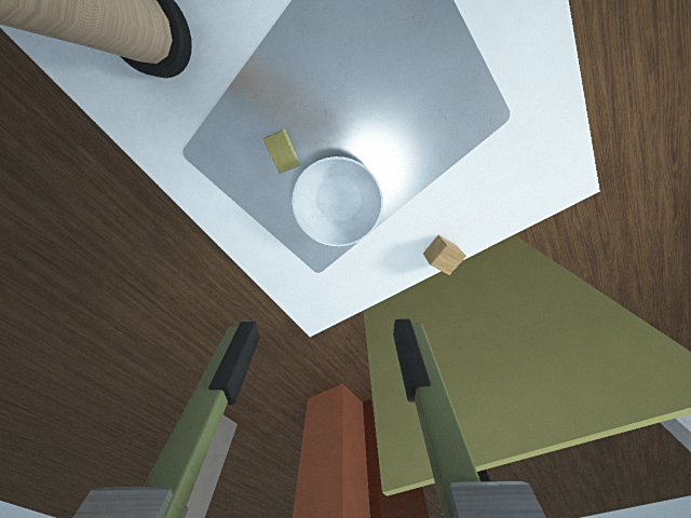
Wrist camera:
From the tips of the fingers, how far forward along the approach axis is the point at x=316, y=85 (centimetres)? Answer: About 30.5 cm
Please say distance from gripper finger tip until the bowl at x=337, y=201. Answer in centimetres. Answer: About 29.8 cm
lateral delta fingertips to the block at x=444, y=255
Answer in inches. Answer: 6.7 in right
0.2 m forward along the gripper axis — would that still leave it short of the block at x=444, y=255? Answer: Yes
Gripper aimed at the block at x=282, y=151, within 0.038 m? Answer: No
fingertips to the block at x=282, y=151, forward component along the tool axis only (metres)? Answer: About 0.287 m
